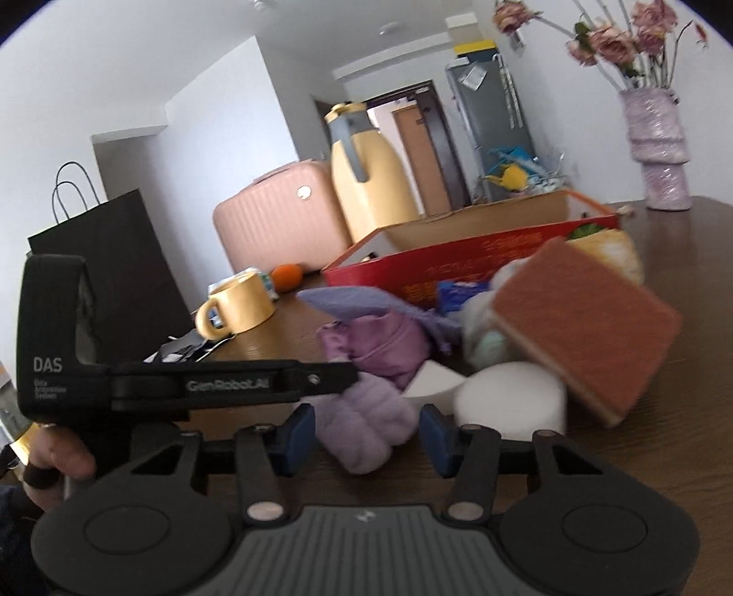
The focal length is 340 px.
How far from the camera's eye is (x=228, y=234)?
28.53 inches

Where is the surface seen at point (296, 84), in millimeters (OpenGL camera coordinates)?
(-722, 2470, -2760)

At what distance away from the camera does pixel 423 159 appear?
180.24 inches

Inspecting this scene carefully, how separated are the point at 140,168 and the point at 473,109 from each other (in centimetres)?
369.4

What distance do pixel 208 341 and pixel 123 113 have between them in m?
3.46

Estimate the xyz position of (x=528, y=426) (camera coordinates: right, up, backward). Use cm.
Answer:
(7.7, -4.7, -14.5)

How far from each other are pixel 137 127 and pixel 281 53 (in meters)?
1.63

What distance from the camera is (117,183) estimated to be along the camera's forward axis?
3.24m

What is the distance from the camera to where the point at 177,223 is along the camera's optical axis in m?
3.31

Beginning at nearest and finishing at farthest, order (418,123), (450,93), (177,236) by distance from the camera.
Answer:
1. (177,236)
2. (450,93)
3. (418,123)

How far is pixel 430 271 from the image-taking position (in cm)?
35.1

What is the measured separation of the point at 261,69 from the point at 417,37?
7.424 ft

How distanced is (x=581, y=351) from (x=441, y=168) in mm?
4813

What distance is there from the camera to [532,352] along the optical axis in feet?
0.56

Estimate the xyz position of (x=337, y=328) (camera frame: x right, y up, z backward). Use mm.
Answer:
(-27, 0, -308)

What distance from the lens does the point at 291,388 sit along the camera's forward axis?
150 millimetres

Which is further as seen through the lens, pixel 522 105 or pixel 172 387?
pixel 522 105

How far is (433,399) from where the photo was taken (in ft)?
0.69

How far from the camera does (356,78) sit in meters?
3.89

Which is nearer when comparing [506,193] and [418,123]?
[506,193]

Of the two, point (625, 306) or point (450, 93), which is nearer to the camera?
point (625, 306)

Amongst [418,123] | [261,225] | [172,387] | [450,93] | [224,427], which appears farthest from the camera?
[418,123]

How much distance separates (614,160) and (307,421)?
5.063ft
